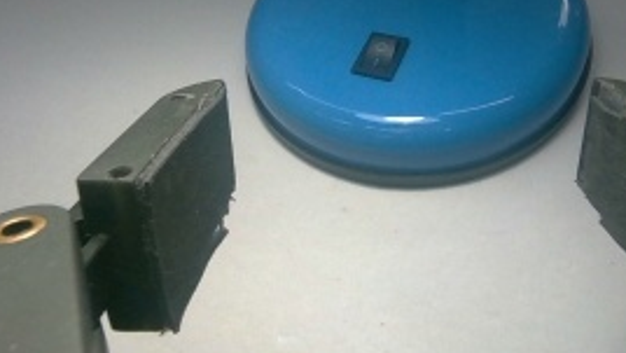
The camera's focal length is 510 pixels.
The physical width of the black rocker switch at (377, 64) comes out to 0.015 m.
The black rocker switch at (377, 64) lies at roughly 0.184 m from the camera.
